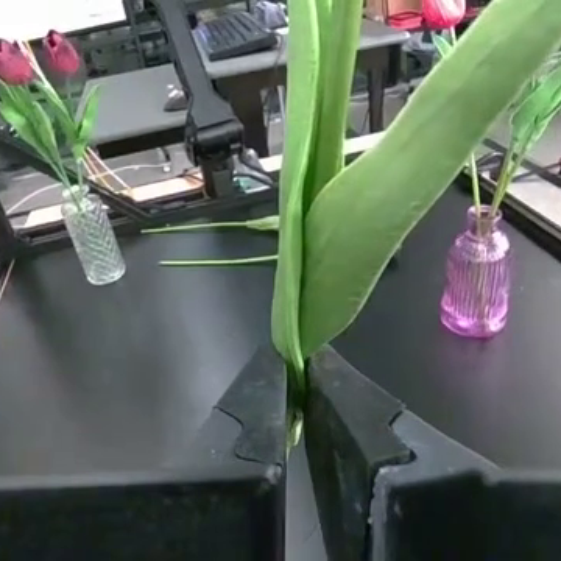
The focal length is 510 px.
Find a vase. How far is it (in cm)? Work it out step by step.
Location: (477, 265)
Edge pixels: (473, 337), (480, 209)
Span in the image = sqrt((480 - 473)**2 + (337 - 209)**2) = 128 px
Physical span ~ 13.2 cm
Distance from the camera = focal length * physical span / span in the image = 510 * 13.2 / 128 = 52.6 cm
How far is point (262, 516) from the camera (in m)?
0.035
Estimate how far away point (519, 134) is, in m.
0.405
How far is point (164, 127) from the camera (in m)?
1.093
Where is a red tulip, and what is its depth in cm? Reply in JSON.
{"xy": [14, 61], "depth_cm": 49.7}
